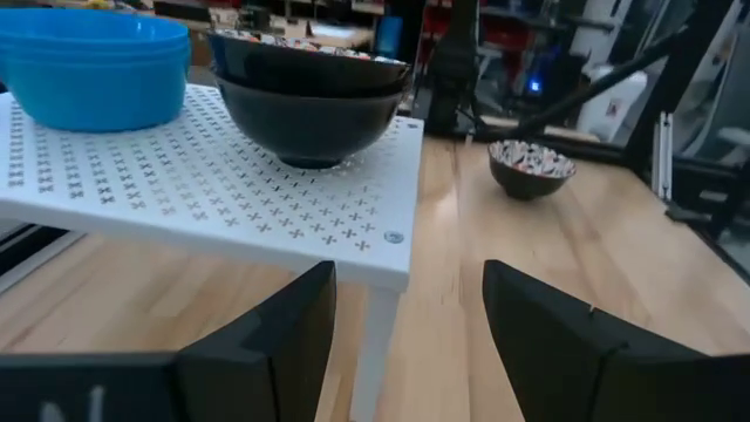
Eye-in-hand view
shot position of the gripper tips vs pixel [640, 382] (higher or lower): higher
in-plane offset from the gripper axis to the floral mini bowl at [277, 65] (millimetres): 58 left / 61 up
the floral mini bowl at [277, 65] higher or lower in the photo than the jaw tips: higher
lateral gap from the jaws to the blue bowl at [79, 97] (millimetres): 188 left
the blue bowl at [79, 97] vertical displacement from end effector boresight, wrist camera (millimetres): 45 up
